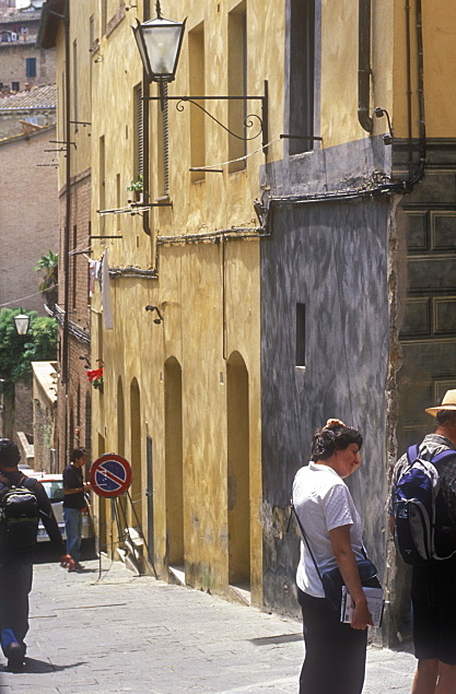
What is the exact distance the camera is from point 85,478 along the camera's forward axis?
27.5 metres

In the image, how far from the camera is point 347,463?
6.34 meters

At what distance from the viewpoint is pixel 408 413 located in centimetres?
962

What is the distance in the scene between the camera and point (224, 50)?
47.5 ft

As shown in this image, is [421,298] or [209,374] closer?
[421,298]

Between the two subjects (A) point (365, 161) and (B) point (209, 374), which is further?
(B) point (209, 374)

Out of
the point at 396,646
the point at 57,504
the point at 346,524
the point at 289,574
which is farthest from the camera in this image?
the point at 57,504

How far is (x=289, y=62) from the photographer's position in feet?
39.4

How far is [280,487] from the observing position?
12495 millimetres

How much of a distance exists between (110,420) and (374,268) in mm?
13863

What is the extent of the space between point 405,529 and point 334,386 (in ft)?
16.0

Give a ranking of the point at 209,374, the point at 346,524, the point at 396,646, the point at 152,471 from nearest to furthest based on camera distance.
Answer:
the point at 346,524, the point at 396,646, the point at 209,374, the point at 152,471

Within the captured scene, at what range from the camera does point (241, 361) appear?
46.5ft

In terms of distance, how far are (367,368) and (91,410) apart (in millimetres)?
16903

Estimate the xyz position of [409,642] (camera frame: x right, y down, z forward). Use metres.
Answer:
(1.25, 2.03, 9.51)

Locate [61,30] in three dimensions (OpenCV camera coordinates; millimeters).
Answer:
(-4077, -7775, 33448)

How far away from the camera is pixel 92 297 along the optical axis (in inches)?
1037

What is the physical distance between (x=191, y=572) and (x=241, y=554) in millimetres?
1942

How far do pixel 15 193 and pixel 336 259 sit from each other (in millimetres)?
44390

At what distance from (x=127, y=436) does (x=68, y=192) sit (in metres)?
11.1

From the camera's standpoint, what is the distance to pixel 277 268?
1245cm

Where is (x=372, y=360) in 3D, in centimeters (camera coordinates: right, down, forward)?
(105, 9, 993)

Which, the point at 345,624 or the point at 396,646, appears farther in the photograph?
the point at 396,646
